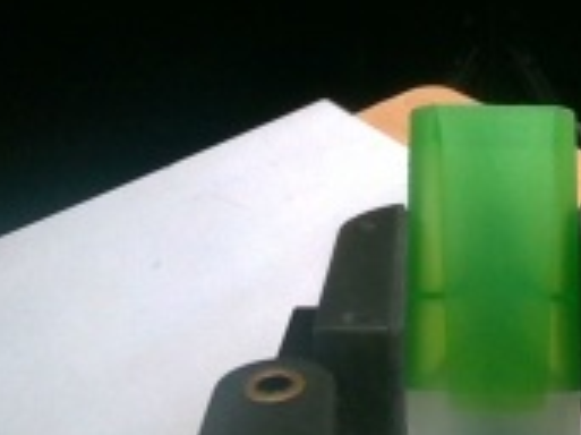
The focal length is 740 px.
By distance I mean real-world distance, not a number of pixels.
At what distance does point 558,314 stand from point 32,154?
798 millimetres

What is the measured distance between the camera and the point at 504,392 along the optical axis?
0.080 meters

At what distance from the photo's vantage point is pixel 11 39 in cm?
77.4

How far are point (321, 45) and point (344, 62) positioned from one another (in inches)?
2.04

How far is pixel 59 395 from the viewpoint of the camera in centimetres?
35.6

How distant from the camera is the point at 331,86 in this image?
1.046m

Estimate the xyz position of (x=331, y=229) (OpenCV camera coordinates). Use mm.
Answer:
(25, 7, 418)

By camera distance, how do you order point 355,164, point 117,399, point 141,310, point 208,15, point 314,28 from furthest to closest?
point 314,28 → point 208,15 → point 355,164 → point 141,310 → point 117,399

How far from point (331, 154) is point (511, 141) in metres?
0.397

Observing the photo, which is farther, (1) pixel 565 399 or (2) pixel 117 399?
(2) pixel 117 399

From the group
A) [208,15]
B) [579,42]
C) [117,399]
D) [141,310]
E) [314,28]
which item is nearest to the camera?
[117,399]

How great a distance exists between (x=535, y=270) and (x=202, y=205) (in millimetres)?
388

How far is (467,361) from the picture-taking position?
8.2 centimetres

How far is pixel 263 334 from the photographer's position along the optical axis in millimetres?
362

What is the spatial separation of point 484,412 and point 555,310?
14mm

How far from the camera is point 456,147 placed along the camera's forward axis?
3.52 inches

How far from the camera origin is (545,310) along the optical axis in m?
0.082

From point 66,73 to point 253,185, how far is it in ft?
1.373

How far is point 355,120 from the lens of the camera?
51.4cm

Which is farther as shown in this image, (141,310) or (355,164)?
(355,164)

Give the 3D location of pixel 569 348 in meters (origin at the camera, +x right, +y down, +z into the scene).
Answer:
(0.032, 0.015, 0.081)

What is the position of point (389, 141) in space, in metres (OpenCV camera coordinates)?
(0.067, -0.051, 0.488)
